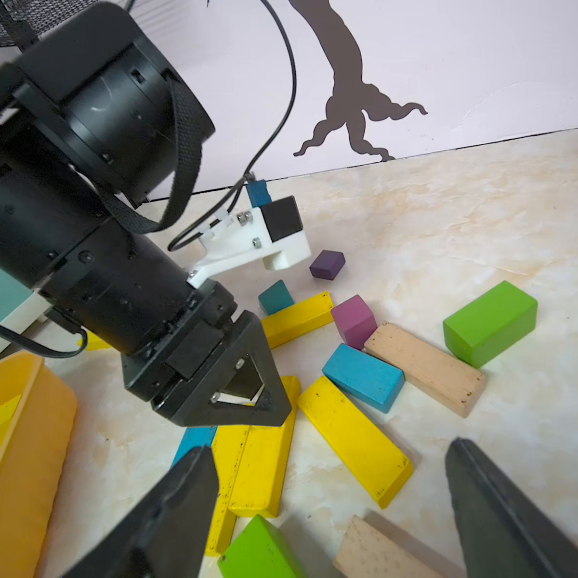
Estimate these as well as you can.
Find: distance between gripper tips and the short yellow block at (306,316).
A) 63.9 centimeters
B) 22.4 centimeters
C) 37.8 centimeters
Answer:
B
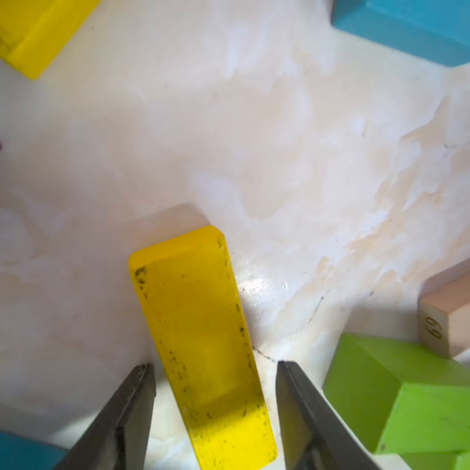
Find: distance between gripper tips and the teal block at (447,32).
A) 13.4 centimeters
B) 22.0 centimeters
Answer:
A
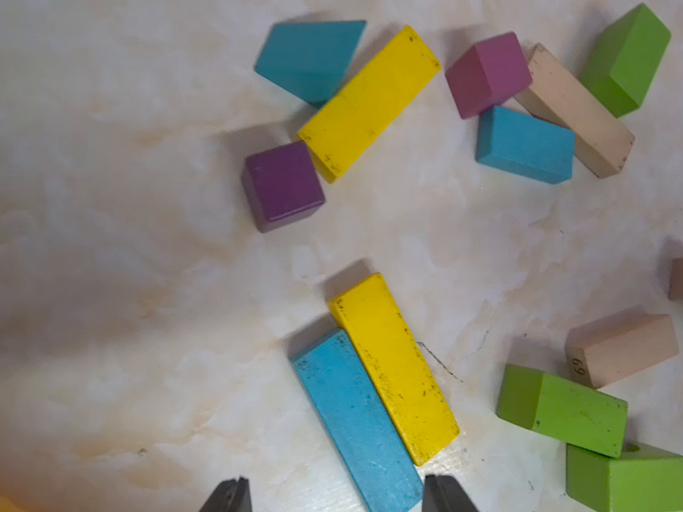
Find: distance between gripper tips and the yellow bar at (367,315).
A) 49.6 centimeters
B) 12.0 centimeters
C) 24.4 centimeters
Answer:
B
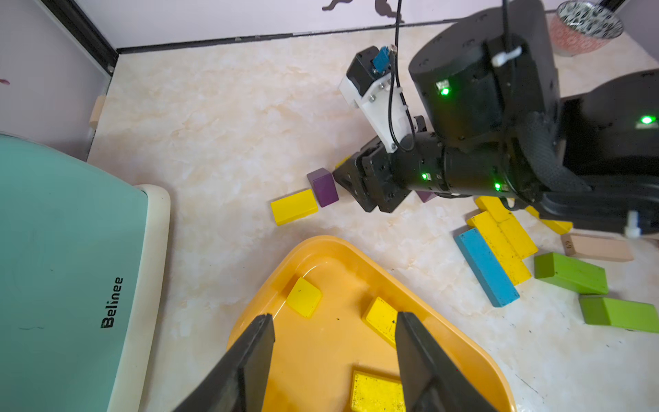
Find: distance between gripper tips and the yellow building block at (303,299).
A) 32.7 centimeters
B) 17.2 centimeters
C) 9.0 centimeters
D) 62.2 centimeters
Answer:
B
